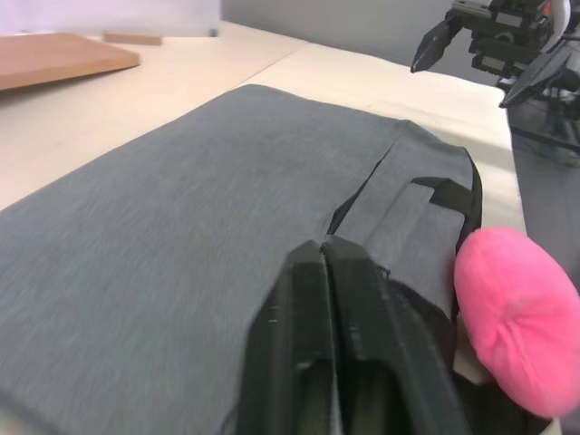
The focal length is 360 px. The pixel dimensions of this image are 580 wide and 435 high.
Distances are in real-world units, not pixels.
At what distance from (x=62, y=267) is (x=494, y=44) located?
34.8cm

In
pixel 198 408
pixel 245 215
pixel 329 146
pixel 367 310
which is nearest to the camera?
pixel 367 310

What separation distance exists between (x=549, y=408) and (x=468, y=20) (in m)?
0.287

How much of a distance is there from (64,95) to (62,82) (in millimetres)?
47

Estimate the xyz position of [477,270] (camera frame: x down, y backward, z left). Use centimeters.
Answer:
(3.0, -19.5, -10.3)

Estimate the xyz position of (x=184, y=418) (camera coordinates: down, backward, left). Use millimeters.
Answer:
(77, -135, 40)

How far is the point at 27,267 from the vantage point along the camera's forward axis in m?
0.174

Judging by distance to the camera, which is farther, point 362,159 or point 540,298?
point 362,159

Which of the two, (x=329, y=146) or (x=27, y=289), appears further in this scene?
(x=329, y=146)

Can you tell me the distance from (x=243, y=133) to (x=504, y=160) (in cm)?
32.9

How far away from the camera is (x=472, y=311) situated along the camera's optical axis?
19.1 centimetres

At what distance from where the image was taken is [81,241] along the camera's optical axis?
192 millimetres

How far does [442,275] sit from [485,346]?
1.84 inches

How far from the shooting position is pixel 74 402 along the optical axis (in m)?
0.134

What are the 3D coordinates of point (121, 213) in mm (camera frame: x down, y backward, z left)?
(-2, -213, 101)

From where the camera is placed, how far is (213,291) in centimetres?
17.6

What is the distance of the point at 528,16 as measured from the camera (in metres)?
0.265

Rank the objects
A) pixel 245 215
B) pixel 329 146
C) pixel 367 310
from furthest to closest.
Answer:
pixel 329 146
pixel 245 215
pixel 367 310

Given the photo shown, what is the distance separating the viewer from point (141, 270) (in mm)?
183

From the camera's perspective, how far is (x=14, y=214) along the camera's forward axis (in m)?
0.201

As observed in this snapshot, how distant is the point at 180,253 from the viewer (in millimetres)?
193

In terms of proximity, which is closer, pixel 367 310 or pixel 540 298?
pixel 367 310

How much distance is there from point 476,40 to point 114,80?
1.304 feet
